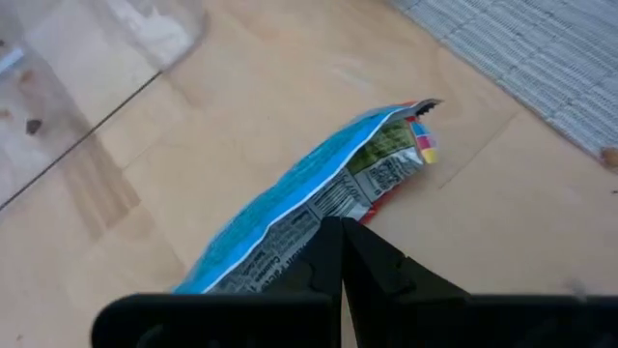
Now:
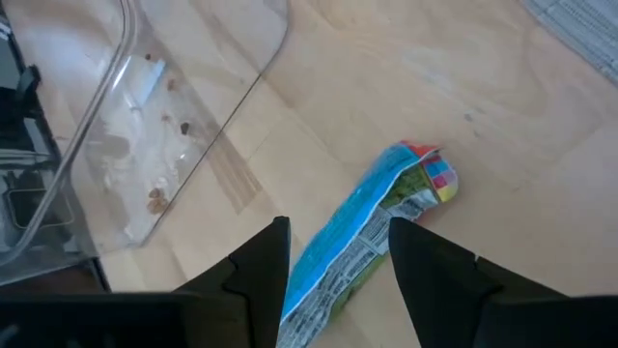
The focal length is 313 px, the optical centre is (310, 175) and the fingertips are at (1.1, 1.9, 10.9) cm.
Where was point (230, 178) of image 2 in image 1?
[92, 191]
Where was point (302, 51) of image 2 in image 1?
[216, 55]
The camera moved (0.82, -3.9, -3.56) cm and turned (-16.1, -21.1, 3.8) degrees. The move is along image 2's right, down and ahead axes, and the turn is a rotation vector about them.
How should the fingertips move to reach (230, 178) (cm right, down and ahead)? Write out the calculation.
Match in image 1: (92, 191)
Lens distortion: small
Corrected for the turn = (92, 191) rotated by (16.1, 21.1, -3.8) degrees = (230, 114)
Shift in y = 114 - 178 = -64 px
Pixels from centre = 114 - 175 = -61 px
Depth = (focal length * move down - pixels from centre * move ahead) / shift = (313 * (-3.9) - (-61) * (-3.56)) / (-64) = (-1220.7 - 217.16) / (-64) = -1437.86 / (-64) = 22.5 cm
Right of the camera = (x - centre x) * depth / focal length = (230 - 310) * 22.5 / 313 = -5.8 cm
Down from the camera = (y - centre y) * depth / focal length = (178 - 175) * 22.5 / 313 = 0.2 cm
Offset = (right, down, depth) - fingertips = (-5.8, 0.2, 22.5) - (1.1, 1.9, 10.9) = (-6.9, -1.7, 11.6) cm
Would closing now pinch that exact spot? no
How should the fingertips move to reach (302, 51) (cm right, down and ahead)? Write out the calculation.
Match in image 1: (216, 55)
Lens distortion: small
Corrected for the turn = (216, 55) rotated by (16.1, 21.1, -3.8) degrees = (318, -49)
Shift in y = -49 - 51 = -100 px
Pixels from centre = -49 - 175 = -224 px
Depth = (focal length * move down - pixels from centre * move ahead) / shift = (313 * (-3.9) - (-224) * (-3.56)) / (-100) = (-1220.7 - 797.44) / (-100) = -2018.14 / (-100) = 20.2 cm
Right of the camera = (x - centre x) * depth / focal length = (302 - 310) * 20.2 / 313 = -0.5 cm
Down from the camera = (y - centre y) * depth / focal length = (51 - 175) * 20.2 / 313 = -8.0 cm
Offset = (right, down, depth) - fingertips = (-0.5, -8.0, 20.2) - (1.1, 1.9, 10.9) = (-1.6, -9.9, 9.3) cm
Would closing now pinch that exact spot? no
